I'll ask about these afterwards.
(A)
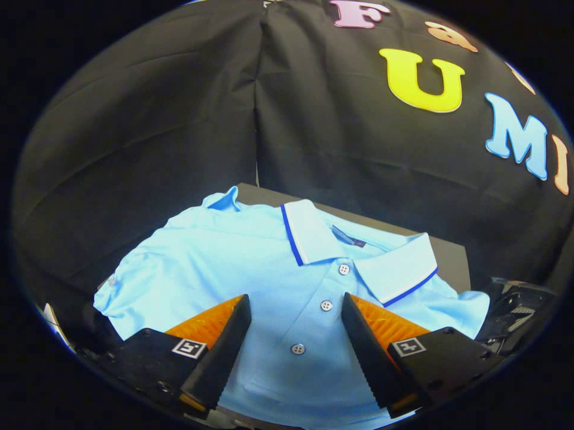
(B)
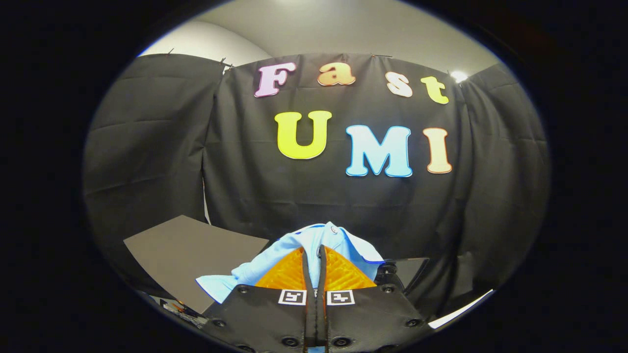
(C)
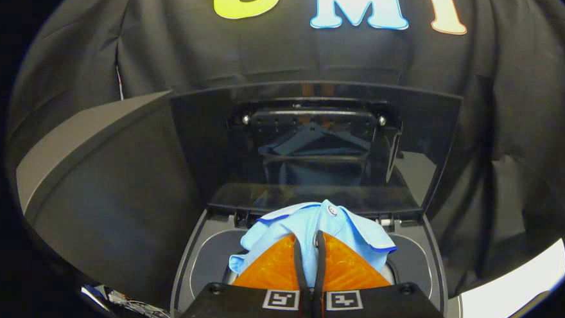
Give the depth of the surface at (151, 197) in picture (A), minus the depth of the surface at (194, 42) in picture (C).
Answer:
-12.0 centimeters
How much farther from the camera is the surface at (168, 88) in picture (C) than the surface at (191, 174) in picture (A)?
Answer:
15.4 centimeters
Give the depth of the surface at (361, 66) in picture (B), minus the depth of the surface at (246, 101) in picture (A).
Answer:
13.1 centimeters
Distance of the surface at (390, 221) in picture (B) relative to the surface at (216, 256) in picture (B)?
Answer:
around 80.3 centimeters
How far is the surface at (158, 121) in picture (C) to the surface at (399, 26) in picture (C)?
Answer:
around 76.5 centimeters
